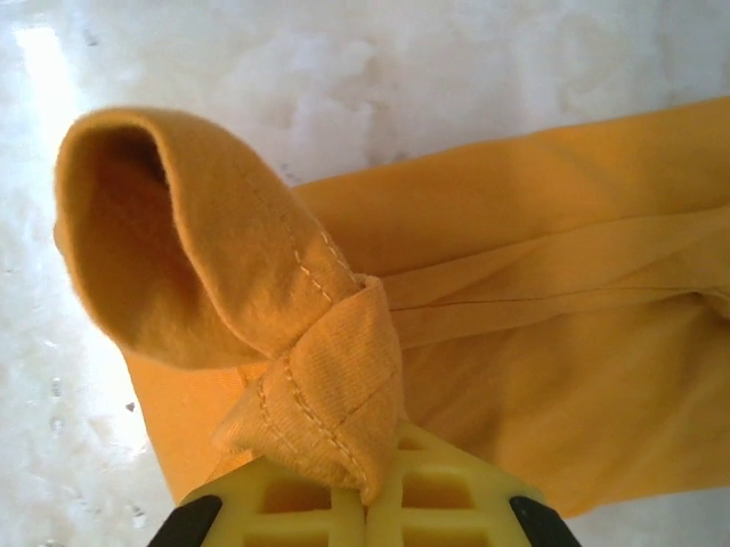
Question: What's the camera's distance to point (639, 423)?
Answer: 18.9 cm

Question: Along the viewing direction, how far away is point (495, 82)?
Answer: 17.2 cm

Question: Which would the camera see as farther away: point (269, 407) or point (608, 43)?
Answer: point (608, 43)

